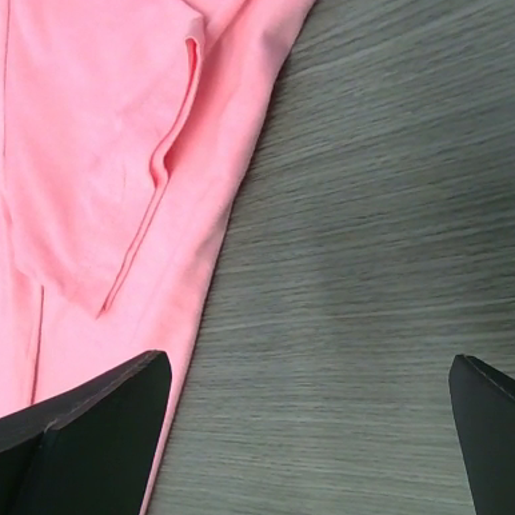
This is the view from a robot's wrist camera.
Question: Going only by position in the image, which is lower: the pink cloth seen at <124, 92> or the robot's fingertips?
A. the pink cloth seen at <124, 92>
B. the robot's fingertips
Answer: B. the robot's fingertips

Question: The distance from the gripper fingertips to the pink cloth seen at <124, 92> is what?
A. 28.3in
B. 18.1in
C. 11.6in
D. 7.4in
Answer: D. 7.4in

